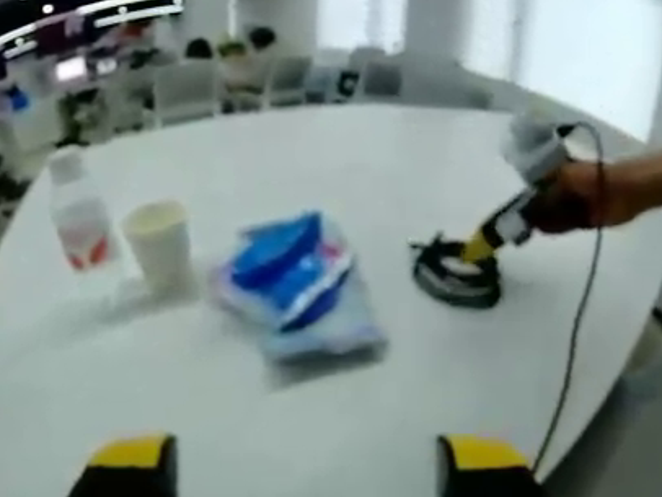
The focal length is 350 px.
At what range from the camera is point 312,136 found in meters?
0.869

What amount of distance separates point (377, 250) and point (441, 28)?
306.5 centimetres

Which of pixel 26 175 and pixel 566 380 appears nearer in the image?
pixel 566 380

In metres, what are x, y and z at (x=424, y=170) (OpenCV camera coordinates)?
(0.200, -0.170, 0.709)

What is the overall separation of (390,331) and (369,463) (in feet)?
0.445

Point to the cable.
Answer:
[457,274]

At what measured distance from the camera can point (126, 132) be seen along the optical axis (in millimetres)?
2487

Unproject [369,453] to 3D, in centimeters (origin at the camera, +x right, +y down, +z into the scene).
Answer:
(3.0, 14.6, 21.6)

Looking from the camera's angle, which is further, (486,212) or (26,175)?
(26,175)

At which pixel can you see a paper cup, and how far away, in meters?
(158, 248), 0.307 meters

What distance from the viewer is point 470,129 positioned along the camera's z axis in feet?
3.877

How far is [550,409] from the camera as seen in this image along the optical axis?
0.809 ft

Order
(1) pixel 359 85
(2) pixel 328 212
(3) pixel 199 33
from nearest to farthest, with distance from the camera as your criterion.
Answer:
(2) pixel 328 212, (1) pixel 359 85, (3) pixel 199 33

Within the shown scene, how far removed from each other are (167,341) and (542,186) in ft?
1.341

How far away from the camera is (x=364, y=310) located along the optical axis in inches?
13.36

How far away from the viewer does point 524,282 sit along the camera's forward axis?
404 mm

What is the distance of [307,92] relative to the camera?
9.091ft

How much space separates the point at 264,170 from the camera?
0.643 m

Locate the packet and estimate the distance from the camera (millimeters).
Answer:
[295, 285], 327 millimeters

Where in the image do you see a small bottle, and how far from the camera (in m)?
[80,227], 0.252 m

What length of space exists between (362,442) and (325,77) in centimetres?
314.0
